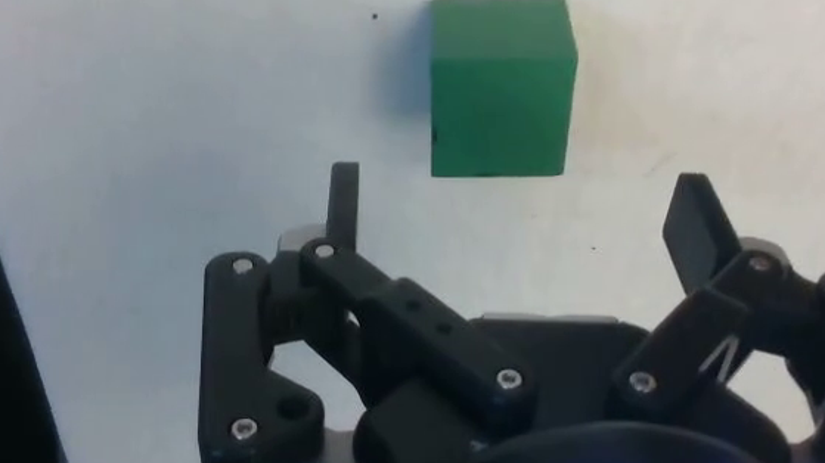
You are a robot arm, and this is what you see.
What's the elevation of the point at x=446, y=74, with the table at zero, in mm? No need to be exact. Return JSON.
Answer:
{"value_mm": 50}
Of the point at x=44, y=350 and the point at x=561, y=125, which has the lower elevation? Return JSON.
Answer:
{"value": "point at x=44, y=350"}
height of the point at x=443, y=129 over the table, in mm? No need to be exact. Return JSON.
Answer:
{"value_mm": 50}
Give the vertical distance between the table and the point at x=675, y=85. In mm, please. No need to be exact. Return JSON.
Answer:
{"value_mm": 0}
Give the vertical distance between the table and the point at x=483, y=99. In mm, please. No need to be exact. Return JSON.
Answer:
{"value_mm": 50}
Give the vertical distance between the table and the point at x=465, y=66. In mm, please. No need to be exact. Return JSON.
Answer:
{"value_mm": 50}
